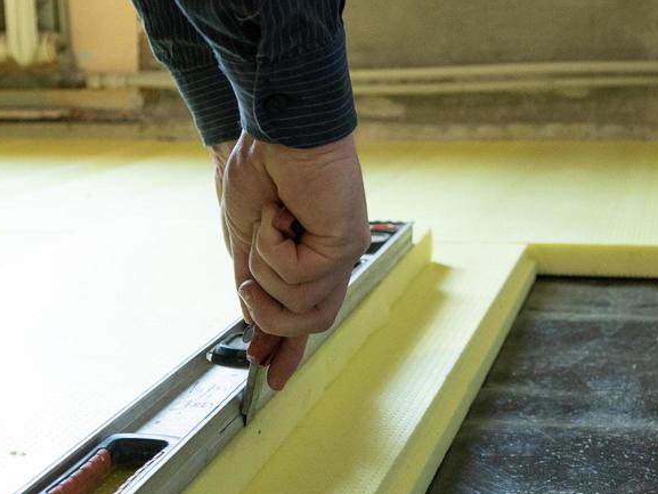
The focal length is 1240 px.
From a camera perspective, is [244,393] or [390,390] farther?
[390,390]

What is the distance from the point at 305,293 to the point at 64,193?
177 centimetres

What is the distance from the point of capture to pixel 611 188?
8.13ft

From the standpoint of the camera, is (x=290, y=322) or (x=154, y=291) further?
(x=154, y=291)

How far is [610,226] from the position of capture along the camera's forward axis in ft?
6.88

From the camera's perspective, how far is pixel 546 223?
2148mm

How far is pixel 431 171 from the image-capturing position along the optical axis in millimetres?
2800

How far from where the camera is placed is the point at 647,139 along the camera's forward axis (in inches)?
128

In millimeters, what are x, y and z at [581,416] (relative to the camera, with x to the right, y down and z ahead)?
(280, 189, 1351)

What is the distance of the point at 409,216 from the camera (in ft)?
7.45

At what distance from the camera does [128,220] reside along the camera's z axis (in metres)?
2.14

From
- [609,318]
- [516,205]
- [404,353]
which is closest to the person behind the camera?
[404,353]

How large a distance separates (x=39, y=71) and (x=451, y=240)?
78.6 inches

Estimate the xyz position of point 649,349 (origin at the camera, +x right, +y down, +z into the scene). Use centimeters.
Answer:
(42, 13, 159)

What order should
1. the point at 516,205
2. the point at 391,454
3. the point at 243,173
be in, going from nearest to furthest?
the point at 243,173 < the point at 391,454 < the point at 516,205

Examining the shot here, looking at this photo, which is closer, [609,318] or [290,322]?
[290,322]

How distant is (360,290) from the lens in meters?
1.49

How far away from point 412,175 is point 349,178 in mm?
1865

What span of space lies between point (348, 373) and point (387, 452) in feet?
0.82

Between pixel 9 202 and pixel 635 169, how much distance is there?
1338mm

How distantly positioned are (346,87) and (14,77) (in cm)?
298

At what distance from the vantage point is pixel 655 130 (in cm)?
326

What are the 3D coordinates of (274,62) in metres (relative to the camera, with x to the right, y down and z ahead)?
(-0.04, -0.12, 0.84)
